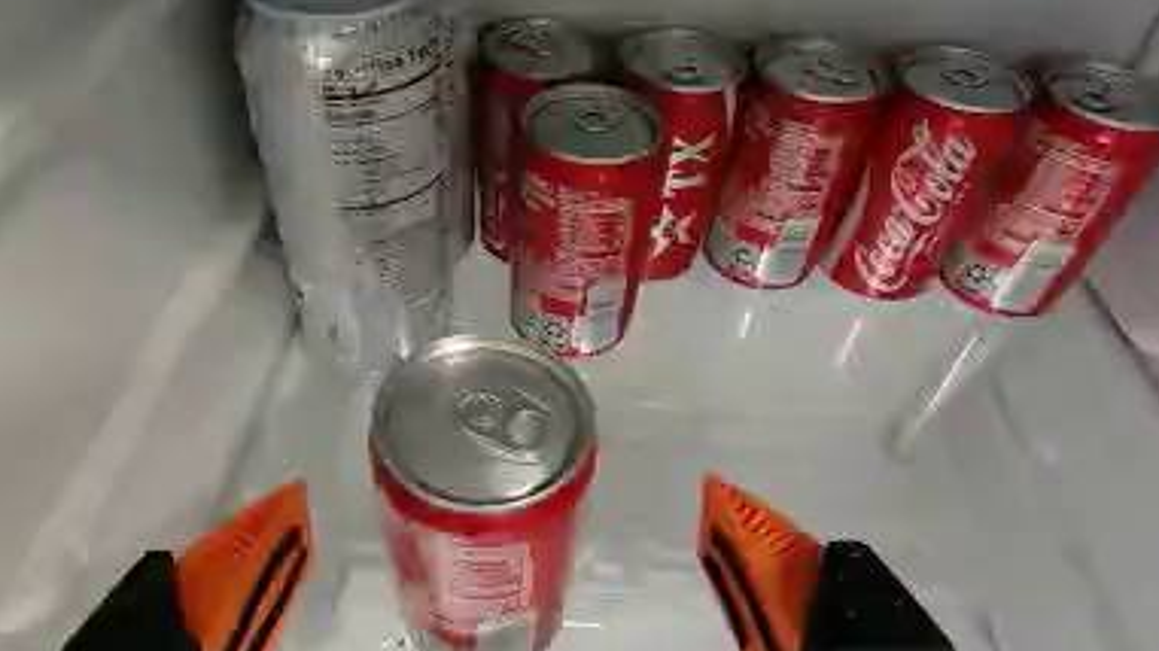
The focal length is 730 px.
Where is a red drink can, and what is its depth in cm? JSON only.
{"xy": [479, 536], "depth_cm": 16.6}
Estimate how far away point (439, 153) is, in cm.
25.3
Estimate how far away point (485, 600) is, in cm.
18.7
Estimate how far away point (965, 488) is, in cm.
44.1
